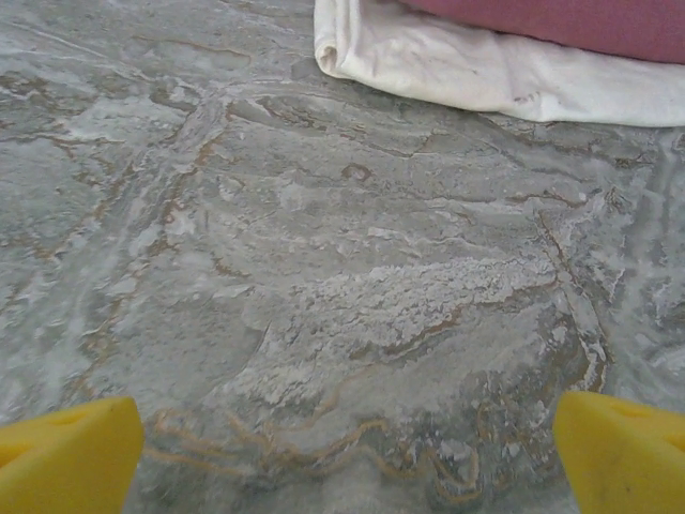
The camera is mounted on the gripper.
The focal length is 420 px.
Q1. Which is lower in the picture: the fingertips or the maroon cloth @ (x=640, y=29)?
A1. the fingertips

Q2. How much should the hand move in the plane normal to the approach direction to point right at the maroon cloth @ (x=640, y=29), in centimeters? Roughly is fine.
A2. 18 centimeters right, 9 centimeters up

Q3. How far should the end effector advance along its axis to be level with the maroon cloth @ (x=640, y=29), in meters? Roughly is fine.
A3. about 0.22 meters

